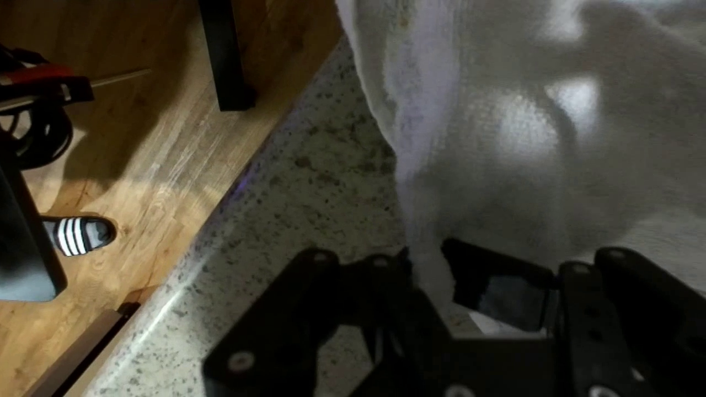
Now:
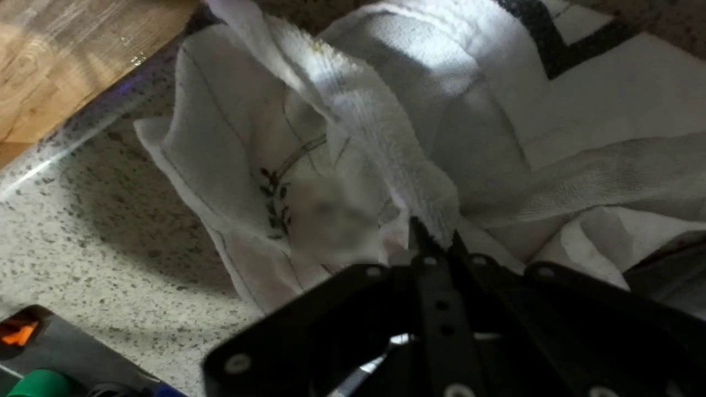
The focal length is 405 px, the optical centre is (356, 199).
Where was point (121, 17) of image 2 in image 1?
[225, 145]
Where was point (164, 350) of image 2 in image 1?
out of view
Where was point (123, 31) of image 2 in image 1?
[229, 157]
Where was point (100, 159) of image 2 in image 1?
[290, 198]
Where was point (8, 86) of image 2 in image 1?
[145, 236]
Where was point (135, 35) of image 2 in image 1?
[239, 157]
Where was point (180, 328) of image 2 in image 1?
out of view
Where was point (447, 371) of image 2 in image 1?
on the gripper
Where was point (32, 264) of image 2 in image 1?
hidden
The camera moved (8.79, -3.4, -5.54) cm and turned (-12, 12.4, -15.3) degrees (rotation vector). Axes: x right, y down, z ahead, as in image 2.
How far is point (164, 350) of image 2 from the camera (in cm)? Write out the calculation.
Same point in image 1: out of view, so can't triangulate
Estimated depth: about 38.7 cm
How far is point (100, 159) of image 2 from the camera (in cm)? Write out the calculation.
Same point in image 1: (290, 198)
Lens distortion: small
Without the rotation = (290, 198) rotated by (12, -12.4, 15.3) degrees = (208, 78)
Disparity in x = 208 - 100 = 108 px
Pixels from centre = 208 - 356 = -148 px
Depth = (focal length * move right - pixels from centre * move ahead) / disparity = (405 * 8.79 - (-148) * (-5.54)) / 108 = (3559.95 - 819.92) / 108 = 2740.03 / 108 = 25.4 cm
